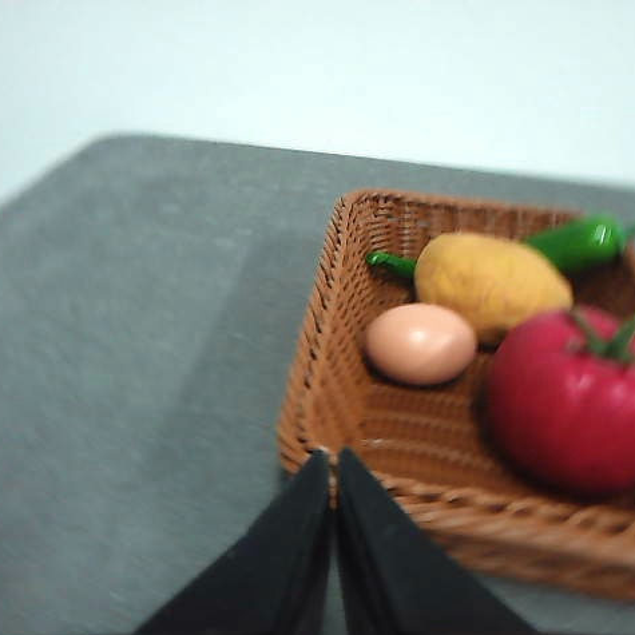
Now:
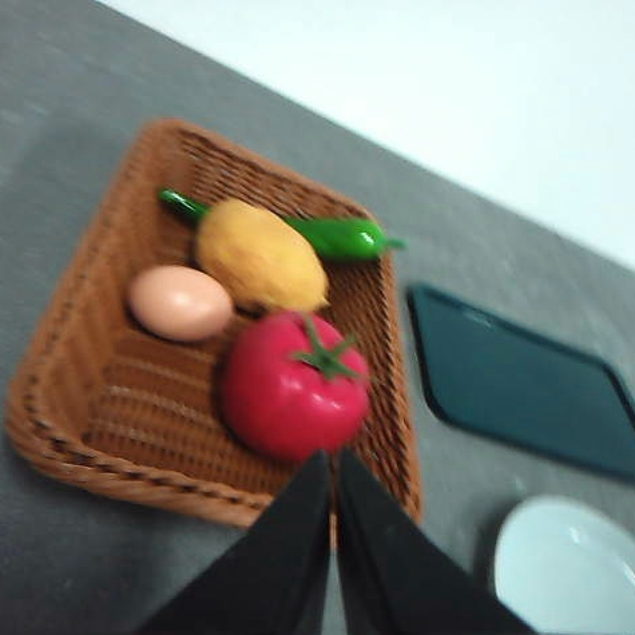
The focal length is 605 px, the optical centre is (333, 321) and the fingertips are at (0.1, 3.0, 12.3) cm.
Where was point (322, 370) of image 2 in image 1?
[613, 357]
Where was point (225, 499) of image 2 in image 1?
[544, 518]
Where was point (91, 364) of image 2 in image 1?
[347, 415]
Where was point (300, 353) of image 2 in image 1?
[579, 345]
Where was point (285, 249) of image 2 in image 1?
[513, 260]
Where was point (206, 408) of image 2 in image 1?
[477, 449]
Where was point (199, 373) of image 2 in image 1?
[459, 416]
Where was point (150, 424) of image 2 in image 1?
[421, 472]
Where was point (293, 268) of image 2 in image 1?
[529, 278]
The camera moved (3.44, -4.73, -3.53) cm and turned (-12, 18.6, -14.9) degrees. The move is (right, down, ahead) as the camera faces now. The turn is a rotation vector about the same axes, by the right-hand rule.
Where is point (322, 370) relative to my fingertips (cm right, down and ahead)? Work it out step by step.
Same point in image 1: (613, 357)
Lens distortion: small
With the camera's turn undone = (613, 357) rotated by (12, -18.6, 14.9) degrees = (400, 273)
Shift in y = 273 − 370 = -97 px
Pixels from centre = 273 − 321 = -48 px
Depth = (focal length × move down − pixels from centre × move ahead) ÷ shift = (605 × (-4.73) − (-48) × (-3.53)) ÷ (-97) = (-2861.65 − 169.44) ÷ (-97) = -3031.09 ÷ (-97) = 31.2 cm
Right of the camera = (x − centre x) × depth ÷ focal length = (322 − 333) × 31.2 ÷ 605 = -0.6 cm
Down from the camera = (y − centre y) × depth ÷ focal length = (370 − 321) × 31.2 ÷ 605 = 2.5 cm
Offset = (right, down, depth) − fingertips = (-0.6, 2.5, 31.2) − (0.1, 3.0, 12.3) = (-0.7, -0.5, 18.9) cm
Would closing now pinch that exact spot? no
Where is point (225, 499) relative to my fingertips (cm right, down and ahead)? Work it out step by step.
Same point in image 1: (544, 518)
Lens distortion: small
With the camera's turn undone = (544, 518) rotated by (12, -18.6, 14.9) degrees = (300, 398)
Shift in y = 398 − 499 = -101 px
Pixels from centre = 398 − 321 = 77 px
Depth = (focal length × move down − pixels from centre × move ahead) ÷ shift = (605 × (-4.73) − 77 × (-3.53)) ÷ (-101) = (-2861.65 − (-271.81)) ÷ (-101) = -2589.84 ÷ (-101) = 25.6 cm
Right of the camera = (x − centre x) × depth ÷ focal length = (225 − 333) × 25.6 ÷ 605 = -4.6 cm
Down from the camera = (y − centre y) × depth ÷ focal length = (499 − 321) × 25.6 ÷ 605 = 7.5 cm
Offset = (right, down, depth) − fingertips = (-4.6, 7.5, 25.6) − (0.1, 3.0, 12.3) = (-4.7, 4.5, 13.3) cm
Would closing now pinch that exact spot? no
